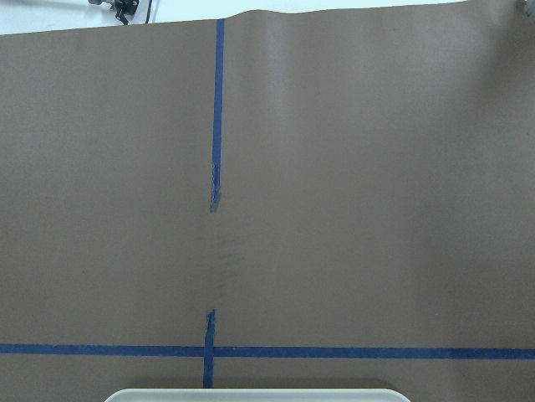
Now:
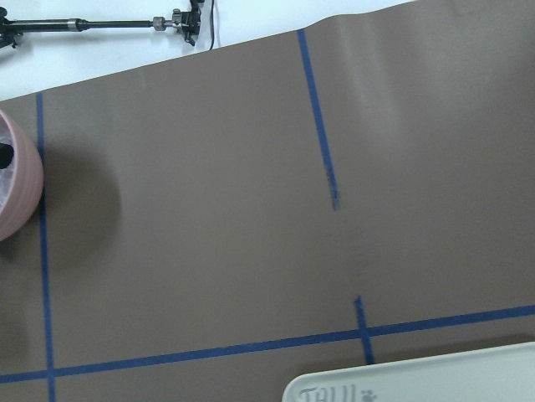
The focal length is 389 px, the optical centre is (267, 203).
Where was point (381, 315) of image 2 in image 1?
[232, 334]
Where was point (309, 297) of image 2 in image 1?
[160, 302]
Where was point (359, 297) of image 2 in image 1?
[213, 311]
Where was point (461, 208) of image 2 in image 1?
[341, 230]
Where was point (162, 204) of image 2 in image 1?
[31, 175]
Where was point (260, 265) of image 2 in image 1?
[116, 258]
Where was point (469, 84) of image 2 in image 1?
[376, 102]
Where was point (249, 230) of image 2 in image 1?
[114, 218]
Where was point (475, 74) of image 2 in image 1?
[384, 93]
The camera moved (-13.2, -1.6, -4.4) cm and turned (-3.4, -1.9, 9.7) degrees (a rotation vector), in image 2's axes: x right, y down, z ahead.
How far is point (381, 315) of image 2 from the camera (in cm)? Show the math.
Match in image 1: (232, 334)
Lens distortion: small
Without the rotation = (232, 334) rotated by (3.4, 1.9, -9.7) degrees = (266, 312)
Disparity in x = 266 − 381 = -115 px
Pixels from centre = 266 − 267 = -1 px
Depth = (focal length × move right − pixels from centre × move ahead) ÷ disparity = (389 × (-13.2) − (-1) × (-4.4)) ÷ (-115) = (-5134.8 − 4.4) ÷ (-115) = -5139.2 ÷ (-115) = 44.7 cm
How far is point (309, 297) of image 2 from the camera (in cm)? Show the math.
Match in image 1: (160, 302)
Lens distortion: small
Without the rotation = (160, 302) rotated by (3.4, 1.9, -9.7) degrees = (191, 292)
Disparity in x = 191 − 309 = -118 px
Pixels from centre = 191 − 267 = -76 px
Depth = (focal length × move right − pixels from centre × move ahead) ÷ disparity = (389 × (-13.2) − (-76) × (-4.4)) ÷ (-118) = (-5134.8 − 334.4) ÷ (-118) = -5469.2 ÷ (-118) = 46.3 cm
